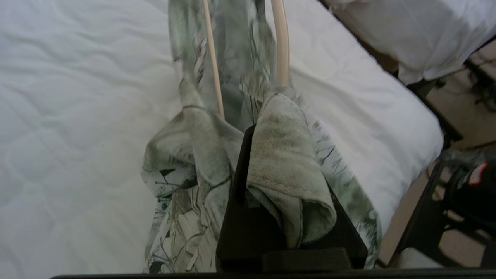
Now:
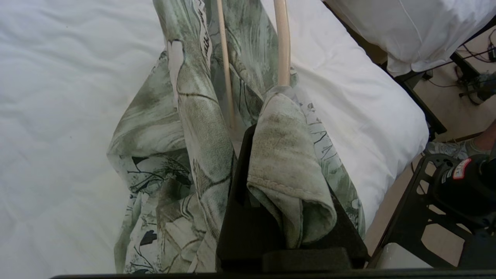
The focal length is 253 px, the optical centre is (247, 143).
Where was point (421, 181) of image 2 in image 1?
[437, 187]
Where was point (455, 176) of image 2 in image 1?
[471, 181]
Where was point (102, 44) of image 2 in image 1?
[130, 60]
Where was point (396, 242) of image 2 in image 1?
[413, 247]
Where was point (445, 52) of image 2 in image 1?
[457, 60]
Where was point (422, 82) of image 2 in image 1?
[435, 90]
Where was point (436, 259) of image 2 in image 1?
[453, 262]
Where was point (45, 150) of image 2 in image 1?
[80, 157]
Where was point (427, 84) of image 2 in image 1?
[440, 92]
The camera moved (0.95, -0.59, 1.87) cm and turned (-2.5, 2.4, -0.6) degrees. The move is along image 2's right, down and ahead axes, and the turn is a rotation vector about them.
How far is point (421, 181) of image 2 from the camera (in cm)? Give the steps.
Same point in image 1: (437, 187)
Lens distortion: small
Corrected for the turn = (437, 187) rotated by (2.5, -2.4, 0.6) degrees = (419, 176)
Shift in y = 176 - 181 = -5 px, too small to triangulate
Estimated depth ≈ 48.1 cm
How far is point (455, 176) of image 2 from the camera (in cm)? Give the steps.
Same point in image 1: (471, 181)
Lens distortion: small
Corrected for the turn = (471, 181) rotated by (2.5, -2.4, 0.6) degrees = (451, 171)
Shift in y = 171 - 176 = -5 px, too small to triangulate
Estimated depth ≈ 42.4 cm
